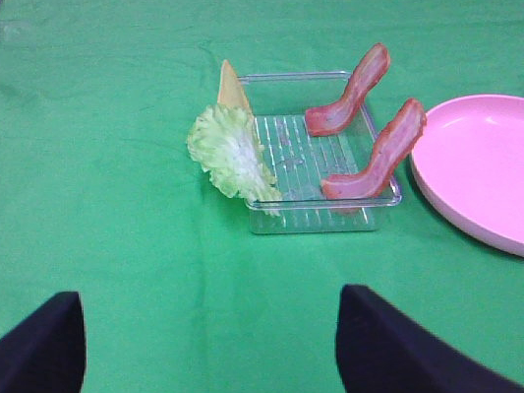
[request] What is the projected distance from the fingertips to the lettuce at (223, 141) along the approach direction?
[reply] about 33 cm
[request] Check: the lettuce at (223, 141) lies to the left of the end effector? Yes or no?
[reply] no
